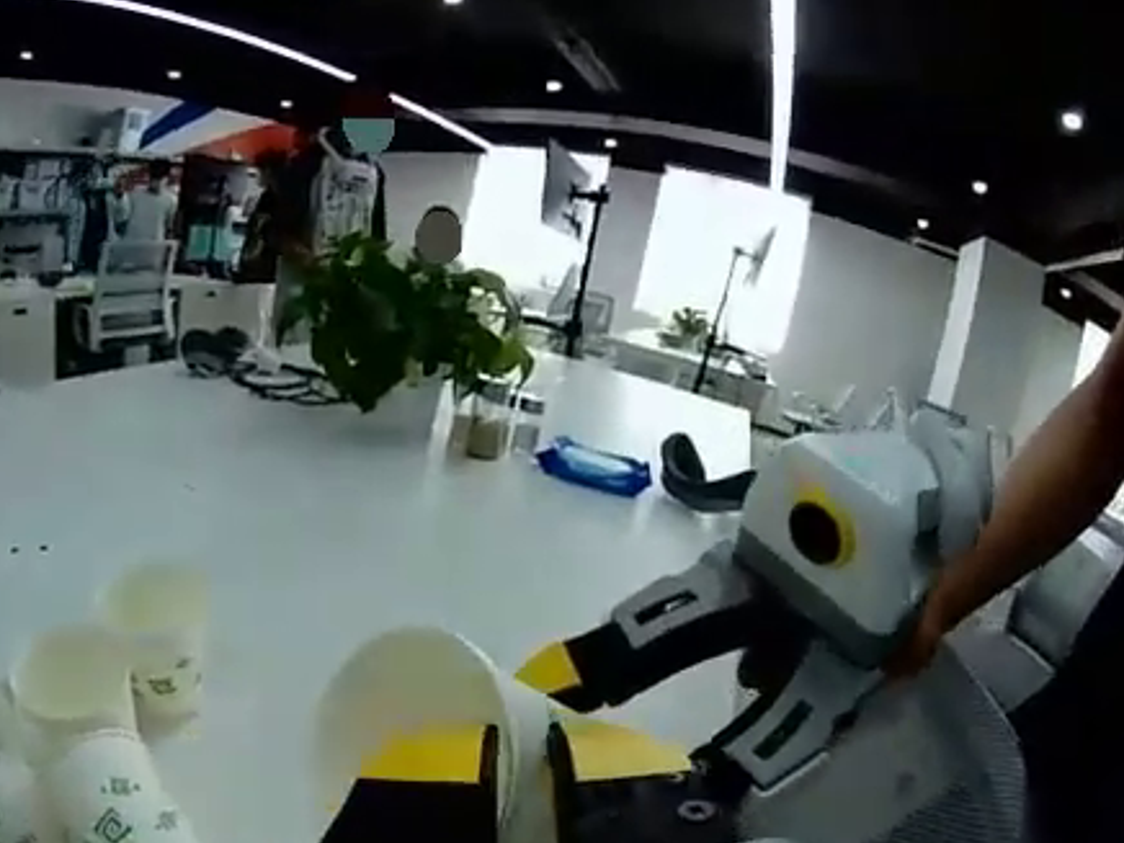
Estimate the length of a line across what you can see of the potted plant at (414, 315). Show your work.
Actual size ≈ 20.4 cm
Endpoints: (391, 392), (430, 264)
Size in pixels = sqrt((430 - 391)^2 + (392 - 264)^2) = 134 px
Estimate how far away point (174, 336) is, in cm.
258.2
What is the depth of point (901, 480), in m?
0.14
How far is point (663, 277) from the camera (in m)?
5.46
